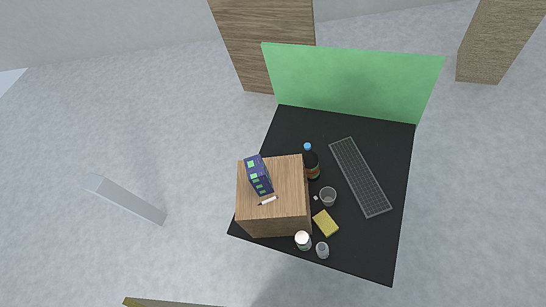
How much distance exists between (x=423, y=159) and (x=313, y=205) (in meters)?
1.398

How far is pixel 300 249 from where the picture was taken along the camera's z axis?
130.1 centimetres

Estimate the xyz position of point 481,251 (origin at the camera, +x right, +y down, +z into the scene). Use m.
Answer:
(1.410, 0.665, 1.944)

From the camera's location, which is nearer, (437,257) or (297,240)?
(297,240)

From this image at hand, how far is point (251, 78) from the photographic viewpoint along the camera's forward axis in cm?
287.1

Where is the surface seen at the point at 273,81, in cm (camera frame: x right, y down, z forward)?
(0.5, -39.9, 159.0)

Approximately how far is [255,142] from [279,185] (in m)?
1.597

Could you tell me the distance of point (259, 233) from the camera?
51.60 inches

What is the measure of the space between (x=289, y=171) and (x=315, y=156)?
173 millimetres

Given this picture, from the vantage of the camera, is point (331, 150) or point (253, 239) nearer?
point (253, 239)

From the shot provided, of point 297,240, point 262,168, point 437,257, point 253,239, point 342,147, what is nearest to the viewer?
point 262,168

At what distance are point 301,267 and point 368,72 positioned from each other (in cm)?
146.9

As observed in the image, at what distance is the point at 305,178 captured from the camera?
139.8 cm

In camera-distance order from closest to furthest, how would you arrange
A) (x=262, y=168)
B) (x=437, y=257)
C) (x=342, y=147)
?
1. (x=262, y=168)
2. (x=342, y=147)
3. (x=437, y=257)

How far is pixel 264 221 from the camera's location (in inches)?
45.21

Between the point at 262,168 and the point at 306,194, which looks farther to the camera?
the point at 306,194

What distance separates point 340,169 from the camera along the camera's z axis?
1.457 m

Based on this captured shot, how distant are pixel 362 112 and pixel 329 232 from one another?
68.3 centimetres

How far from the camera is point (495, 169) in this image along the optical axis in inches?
86.30

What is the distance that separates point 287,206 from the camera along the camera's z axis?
1.121m

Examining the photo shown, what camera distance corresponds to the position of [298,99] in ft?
5.441

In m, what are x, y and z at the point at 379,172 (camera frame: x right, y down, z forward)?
(0.526, 0.092, 1.423)

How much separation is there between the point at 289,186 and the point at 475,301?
159.7 cm
